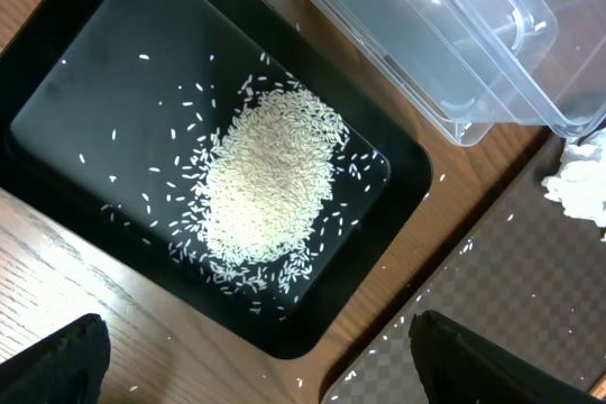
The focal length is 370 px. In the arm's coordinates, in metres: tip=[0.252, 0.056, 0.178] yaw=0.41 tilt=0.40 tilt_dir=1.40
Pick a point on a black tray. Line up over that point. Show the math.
Black tray: at (69, 88)
Spot straight below the gripper: (199, 218)
Error right in the picture ~ -0.087 m
Error up in the picture ~ 0.091 m
Picture right, in the arm's axes = (cos(yaw), sin(yaw)) = (cos(0.41), sin(0.41)) = (0.917, 0.399)
Picture up, in the arm's axes = (-sin(yaw), cos(yaw)) = (-0.399, 0.917)
Move = error right * picture right + error up * picture up = -0.087 * (0.917, 0.399) + 0.091 * (-0.399, 0.917) = (-0.116, 0.049) m
Goal = tip + move = (0.252, 0.056) + (-0.116, 0.049) = (0.136, 0.105) m
Length of the move = sqrt((-0.116)**2 + 0.049**2) = 0.126 m
Lined up already (within 0.02 m)? 0.126 >= 0.02, so no
